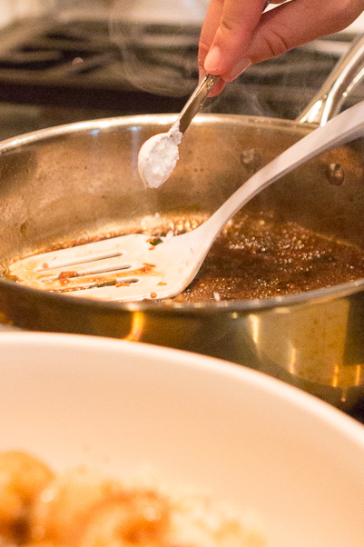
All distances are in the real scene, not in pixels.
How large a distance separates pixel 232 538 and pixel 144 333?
0.11 meters

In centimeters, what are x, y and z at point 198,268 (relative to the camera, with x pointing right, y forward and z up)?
(1, 69, 0)

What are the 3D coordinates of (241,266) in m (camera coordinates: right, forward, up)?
(0.04, 0.73, 0.00)

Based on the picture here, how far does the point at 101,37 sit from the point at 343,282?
0.88 meters

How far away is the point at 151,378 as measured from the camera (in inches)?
16.5

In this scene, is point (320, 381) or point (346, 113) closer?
point (320, 381)

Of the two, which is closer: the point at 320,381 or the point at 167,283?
the point at 320,381

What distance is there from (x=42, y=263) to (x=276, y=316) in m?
0.31

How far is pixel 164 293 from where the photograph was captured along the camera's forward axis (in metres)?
0.66

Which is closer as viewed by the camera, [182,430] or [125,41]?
[182,430]

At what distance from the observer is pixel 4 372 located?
43 cm

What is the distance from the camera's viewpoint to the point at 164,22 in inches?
60.1

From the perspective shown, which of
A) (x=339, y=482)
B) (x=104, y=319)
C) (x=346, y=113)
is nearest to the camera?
(x=339, y=482)

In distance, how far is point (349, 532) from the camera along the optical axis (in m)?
0.37

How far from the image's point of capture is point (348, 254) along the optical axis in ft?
2.50

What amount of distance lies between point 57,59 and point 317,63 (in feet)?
1.15

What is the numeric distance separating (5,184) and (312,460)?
42cm

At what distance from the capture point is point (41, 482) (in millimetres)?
383

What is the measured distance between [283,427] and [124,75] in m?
0.91

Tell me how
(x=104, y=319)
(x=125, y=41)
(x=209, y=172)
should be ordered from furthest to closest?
(x=125, y=41), (x=209, y=172), (x=104, y=319)

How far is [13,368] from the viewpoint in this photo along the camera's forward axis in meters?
0.43

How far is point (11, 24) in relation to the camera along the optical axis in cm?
157

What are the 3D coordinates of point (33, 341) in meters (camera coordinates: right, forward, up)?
(-0.07, 0.43, -0.03)
